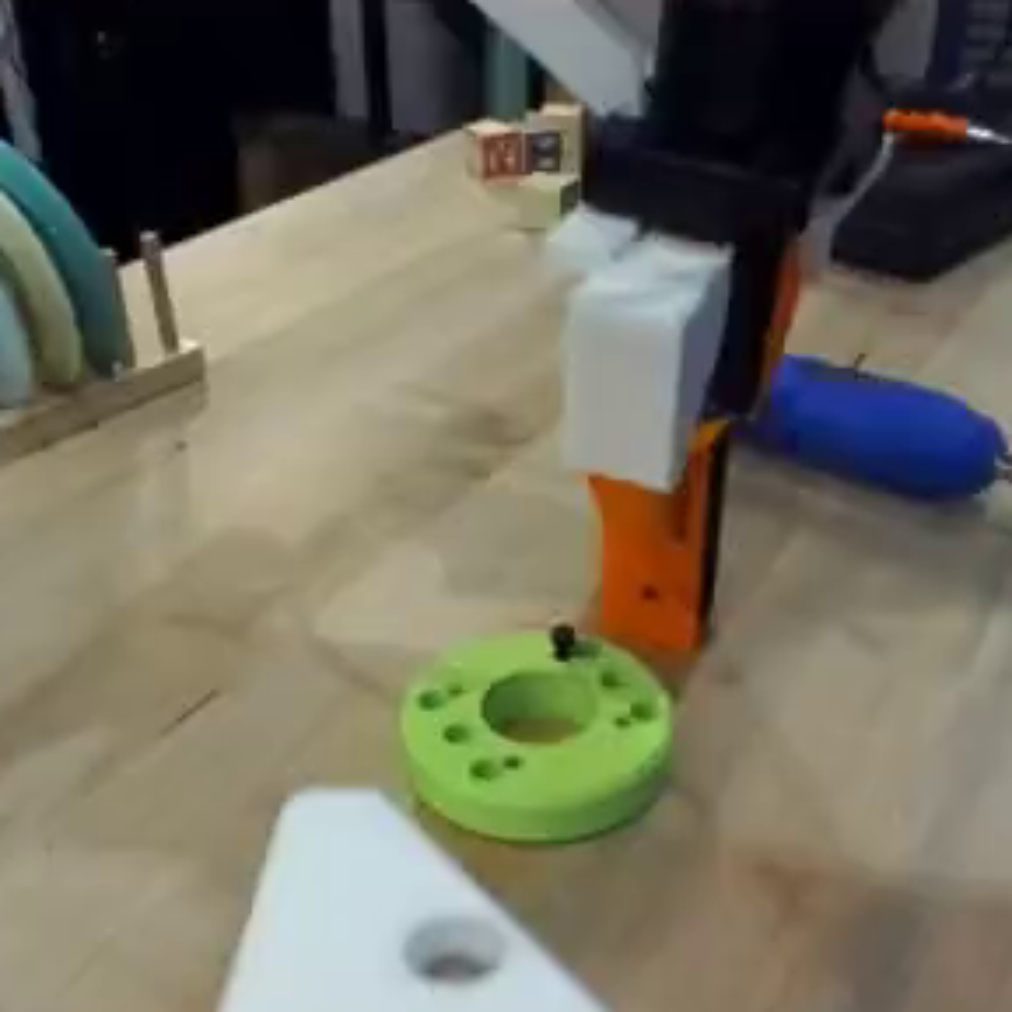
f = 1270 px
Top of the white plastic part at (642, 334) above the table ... 6.4 inches
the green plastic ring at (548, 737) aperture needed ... 3.4 inches
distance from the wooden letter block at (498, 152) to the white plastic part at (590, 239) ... 24.1 inches
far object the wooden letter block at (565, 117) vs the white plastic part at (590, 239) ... the wooden letter block
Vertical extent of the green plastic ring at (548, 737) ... 0.8 inches
